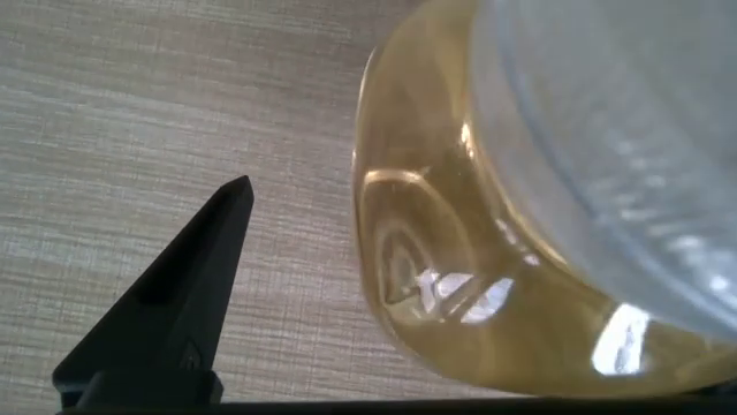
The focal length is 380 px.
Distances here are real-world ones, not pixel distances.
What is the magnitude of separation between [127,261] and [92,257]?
0.017 meters

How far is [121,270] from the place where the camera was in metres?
0.183

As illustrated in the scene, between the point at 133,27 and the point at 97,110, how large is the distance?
4.9cm

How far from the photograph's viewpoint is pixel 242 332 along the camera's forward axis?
18.1cm

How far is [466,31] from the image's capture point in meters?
0.199

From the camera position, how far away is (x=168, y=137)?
19.3cm

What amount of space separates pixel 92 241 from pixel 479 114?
0.205 m

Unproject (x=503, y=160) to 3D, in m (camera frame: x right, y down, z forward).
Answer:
(0.070, -0.023, 0.194)

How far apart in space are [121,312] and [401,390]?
14.4 cm

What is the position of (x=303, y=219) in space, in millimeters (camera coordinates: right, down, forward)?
(-33, 7, 191)

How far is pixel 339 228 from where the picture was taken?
19.1 cm

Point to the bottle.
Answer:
(519, 231)

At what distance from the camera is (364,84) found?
202mm

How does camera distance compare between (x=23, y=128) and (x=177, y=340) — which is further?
(x=23, y=128)

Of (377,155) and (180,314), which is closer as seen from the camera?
(180,314)

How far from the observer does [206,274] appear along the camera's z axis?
85mm

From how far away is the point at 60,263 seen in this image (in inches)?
7.16
